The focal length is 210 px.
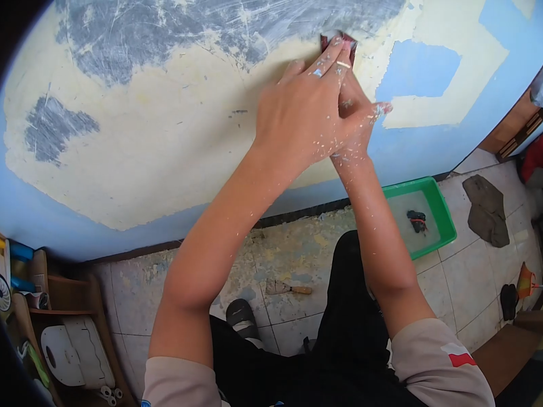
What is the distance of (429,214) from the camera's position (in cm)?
76.7

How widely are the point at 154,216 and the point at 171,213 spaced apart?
6.4 cm

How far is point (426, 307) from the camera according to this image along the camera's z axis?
0.225 metres

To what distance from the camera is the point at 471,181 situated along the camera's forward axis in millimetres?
843

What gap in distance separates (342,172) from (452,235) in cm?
79.1

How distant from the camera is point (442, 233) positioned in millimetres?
712

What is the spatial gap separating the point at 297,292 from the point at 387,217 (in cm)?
56.0

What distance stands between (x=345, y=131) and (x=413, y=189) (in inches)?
34.78

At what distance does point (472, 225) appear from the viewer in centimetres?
74.7

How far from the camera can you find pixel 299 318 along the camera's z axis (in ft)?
2.303

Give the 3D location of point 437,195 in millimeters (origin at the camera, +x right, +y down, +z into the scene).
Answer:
(758, -40, 737)

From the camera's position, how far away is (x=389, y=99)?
31.0cm

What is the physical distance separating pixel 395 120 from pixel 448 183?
889mm

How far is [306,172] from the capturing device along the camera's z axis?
54.1cm

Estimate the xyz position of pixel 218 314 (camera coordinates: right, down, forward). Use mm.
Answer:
(-224, 439, 737)

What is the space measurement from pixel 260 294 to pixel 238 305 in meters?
0.099

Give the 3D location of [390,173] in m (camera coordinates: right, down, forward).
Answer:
(0.401, -0.105, 0.624)

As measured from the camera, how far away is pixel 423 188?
0.820 m

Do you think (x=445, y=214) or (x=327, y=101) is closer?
(x=327, y=101)
